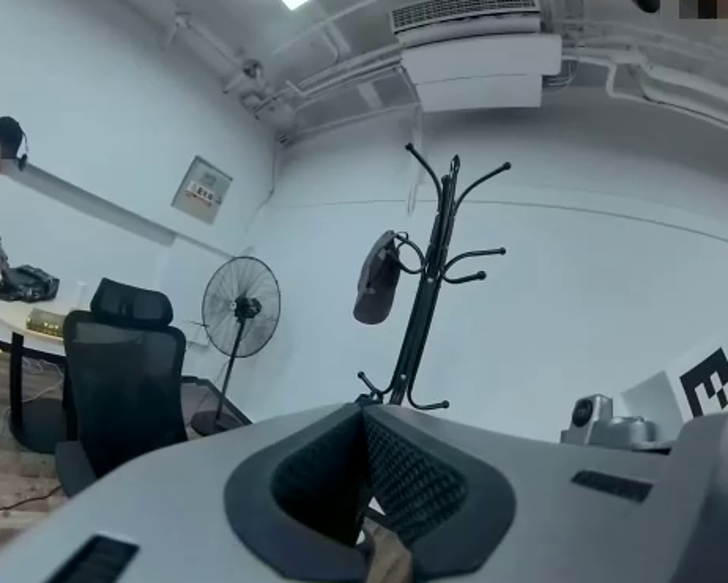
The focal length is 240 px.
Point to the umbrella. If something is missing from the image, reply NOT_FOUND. NOT_FOUND
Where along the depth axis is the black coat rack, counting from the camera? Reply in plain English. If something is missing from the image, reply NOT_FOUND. Relative to the camera, the black coat rack sits at a depth of 0.62 m.
